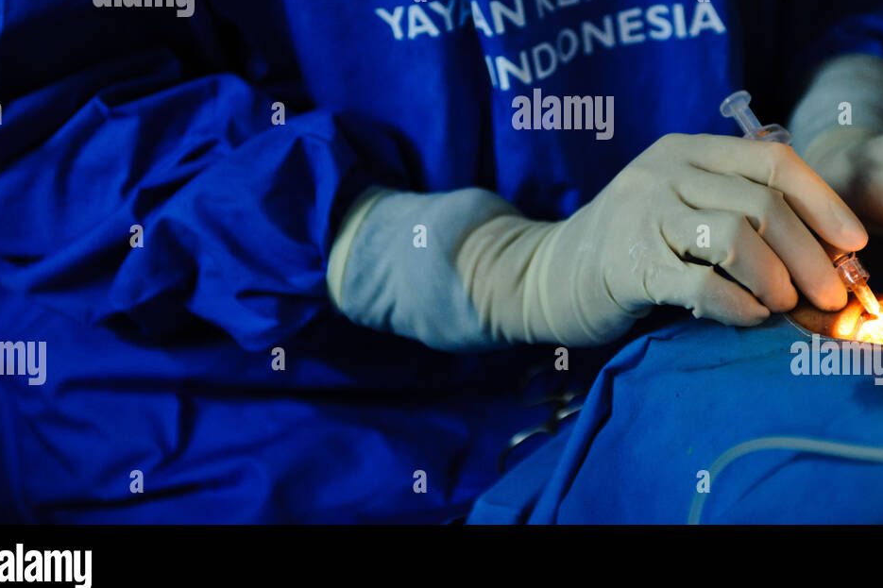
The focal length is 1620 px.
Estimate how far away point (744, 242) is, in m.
0.710
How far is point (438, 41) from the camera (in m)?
0.809
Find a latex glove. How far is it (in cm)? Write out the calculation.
Position in the image: (602, 252)
Edges: (330, 289), (857, 219)
Span in the image = sqrt((857 - 330)**2 + (289 - 219)**2) = 532 px
Actual span ~ 25.1 cm
Distance = focal length * actual span / span in the image = 1620 * 25.1 / 532 = 76.4 cm
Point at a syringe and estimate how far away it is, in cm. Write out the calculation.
Position in the image: (782, 137)
Edges: (733, 94), (877, 313)
Span in the image = sqrt((877 - 733)**2 + (313 - 94)**2) = 262 px
Actual span ~ 12.0 cm
Distance = focal length * actual span / span in the image = 1620 * 12.0 / 262 = 74.2 cm
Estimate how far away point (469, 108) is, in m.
0.827
